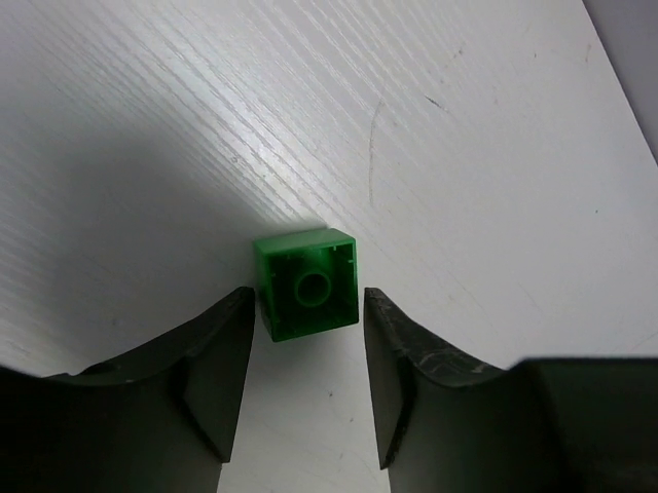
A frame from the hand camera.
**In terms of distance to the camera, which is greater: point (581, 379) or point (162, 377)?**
Point (162, 377).

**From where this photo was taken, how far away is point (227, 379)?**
Roughly 11.1cm.

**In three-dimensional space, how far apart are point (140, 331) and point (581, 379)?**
Roughly 14.0cm.

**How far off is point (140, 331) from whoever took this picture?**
Roughly 14.2cm.

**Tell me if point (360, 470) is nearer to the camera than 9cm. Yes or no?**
No.

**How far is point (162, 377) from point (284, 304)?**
Roughly 7.2cm.

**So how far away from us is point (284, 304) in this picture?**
Roughly 13.9cm.

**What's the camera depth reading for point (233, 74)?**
Roughly 13.3cm.

